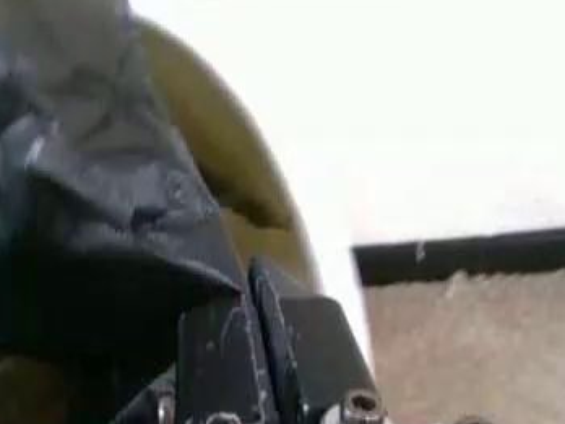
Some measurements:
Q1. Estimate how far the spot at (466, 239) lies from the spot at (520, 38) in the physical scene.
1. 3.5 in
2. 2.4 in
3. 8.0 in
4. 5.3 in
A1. 3.

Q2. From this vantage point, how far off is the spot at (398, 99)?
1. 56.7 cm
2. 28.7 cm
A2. 1.

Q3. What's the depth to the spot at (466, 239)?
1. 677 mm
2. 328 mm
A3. 1.

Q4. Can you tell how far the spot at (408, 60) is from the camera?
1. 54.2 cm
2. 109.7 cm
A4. 1.

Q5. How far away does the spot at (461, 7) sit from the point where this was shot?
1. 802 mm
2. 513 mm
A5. 2.

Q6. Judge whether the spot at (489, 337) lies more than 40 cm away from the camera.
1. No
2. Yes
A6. 2.

